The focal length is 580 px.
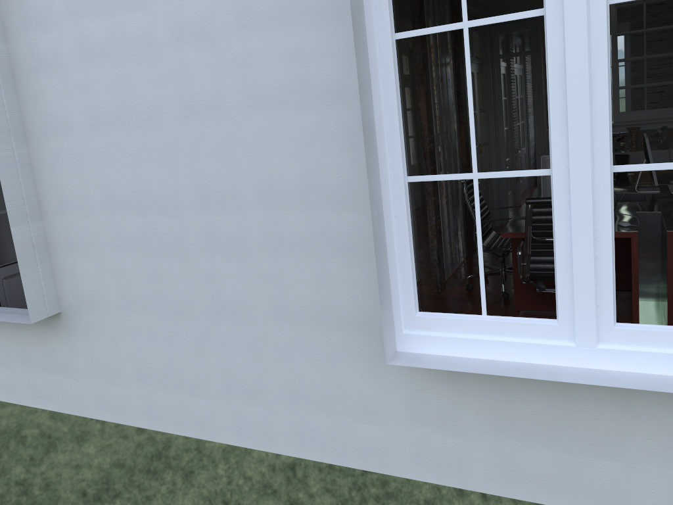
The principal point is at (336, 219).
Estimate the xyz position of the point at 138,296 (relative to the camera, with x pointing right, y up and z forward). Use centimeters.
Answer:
(-110, -42, 324)

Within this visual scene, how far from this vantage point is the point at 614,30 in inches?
277

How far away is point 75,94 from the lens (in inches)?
123

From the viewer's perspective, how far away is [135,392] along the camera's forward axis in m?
3.42

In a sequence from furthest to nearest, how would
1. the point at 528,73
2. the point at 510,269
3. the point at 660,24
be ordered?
the point at 528,73
the point at 660,24
the point at 510,269

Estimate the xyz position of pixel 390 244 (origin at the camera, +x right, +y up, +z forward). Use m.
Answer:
(0.22, -0.10, 2.36)

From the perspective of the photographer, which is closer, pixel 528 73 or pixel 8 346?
pixel 8 346

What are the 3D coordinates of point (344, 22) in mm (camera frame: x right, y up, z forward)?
(31, 811, 2387)

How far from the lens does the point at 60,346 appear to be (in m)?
3.63

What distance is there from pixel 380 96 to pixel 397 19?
3.31m

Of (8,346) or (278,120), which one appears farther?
(8,346)

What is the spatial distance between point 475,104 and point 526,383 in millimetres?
4982

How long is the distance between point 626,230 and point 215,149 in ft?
8.89

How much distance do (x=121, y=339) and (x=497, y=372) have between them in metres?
2.21

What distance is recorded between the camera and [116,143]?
307 centimetres

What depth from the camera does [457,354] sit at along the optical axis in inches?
91.8

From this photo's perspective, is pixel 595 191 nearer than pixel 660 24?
Yes

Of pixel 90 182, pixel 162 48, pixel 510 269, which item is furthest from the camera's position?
pixel 510 269

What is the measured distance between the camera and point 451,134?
19.1 feet

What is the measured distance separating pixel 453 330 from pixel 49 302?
247 cm

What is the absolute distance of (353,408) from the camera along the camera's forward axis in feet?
9.08

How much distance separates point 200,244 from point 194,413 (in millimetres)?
995

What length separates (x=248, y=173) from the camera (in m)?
2.75
